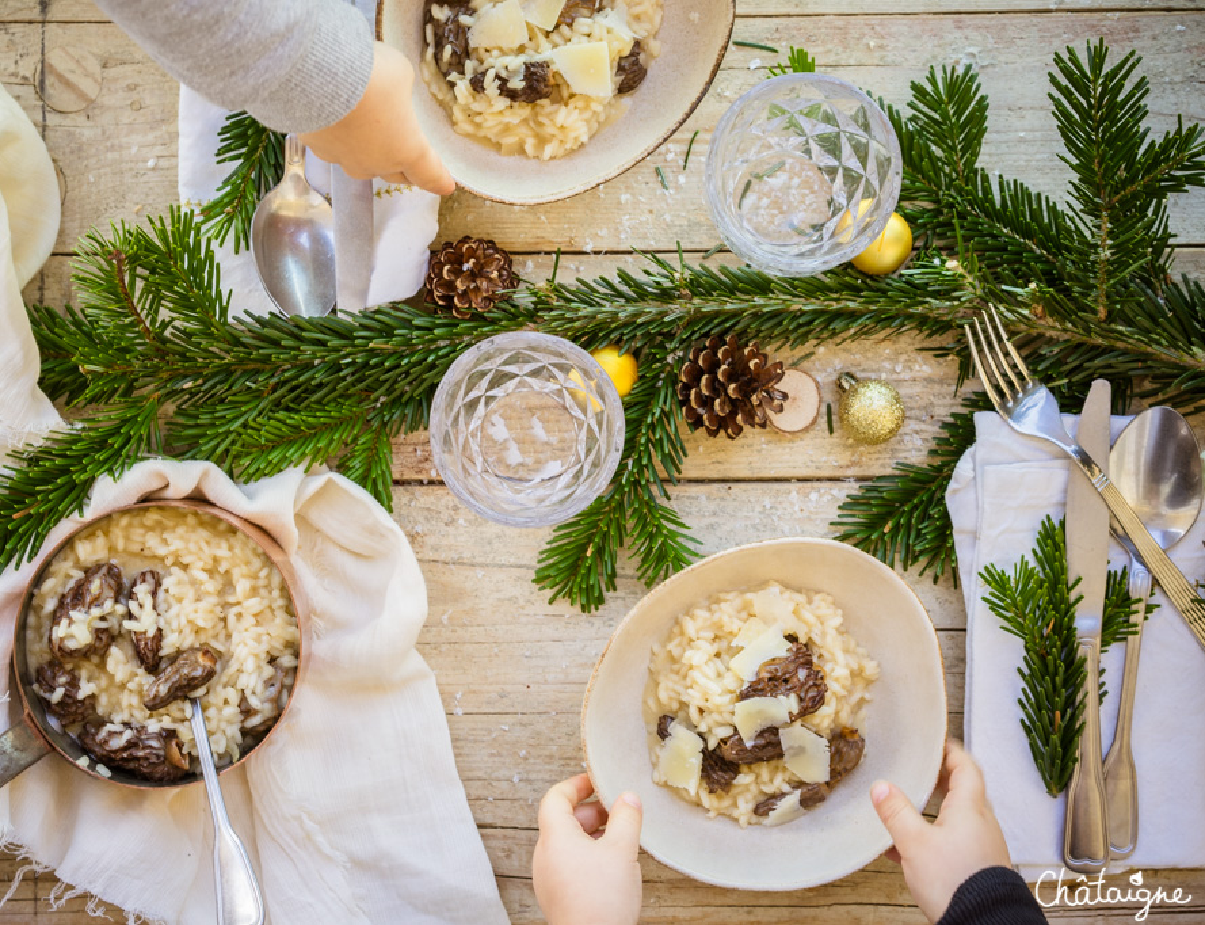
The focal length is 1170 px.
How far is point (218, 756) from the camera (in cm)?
52.1
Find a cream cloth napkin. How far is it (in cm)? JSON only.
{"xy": [388, 209], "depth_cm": 53.2}
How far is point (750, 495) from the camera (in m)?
0.559
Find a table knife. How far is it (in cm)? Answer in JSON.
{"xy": [1087, 640], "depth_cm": 52.0}
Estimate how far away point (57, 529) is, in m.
0.516
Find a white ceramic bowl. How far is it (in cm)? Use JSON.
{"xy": [883, 729], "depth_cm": 54.1}
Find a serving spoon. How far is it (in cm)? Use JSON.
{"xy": [1166, 517], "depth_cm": 52.9}
